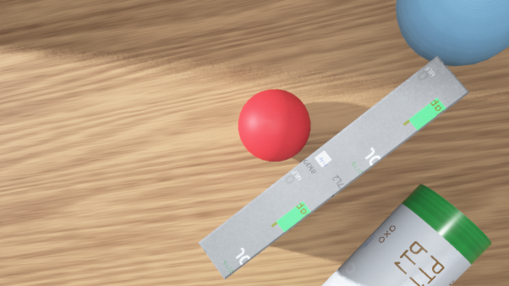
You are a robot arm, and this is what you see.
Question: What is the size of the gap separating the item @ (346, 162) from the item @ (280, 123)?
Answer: Roughly 0.9 centimeters

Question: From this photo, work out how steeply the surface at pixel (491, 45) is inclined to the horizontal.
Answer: Roughly 64 degrees

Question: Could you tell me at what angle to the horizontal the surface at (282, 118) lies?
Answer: Roughly 21 degrees

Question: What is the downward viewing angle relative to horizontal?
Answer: Roughly 79 degrees

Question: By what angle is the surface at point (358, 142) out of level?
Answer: Roughly 0 degrees

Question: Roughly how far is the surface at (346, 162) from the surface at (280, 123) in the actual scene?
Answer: Roughly 5.9 centimeters

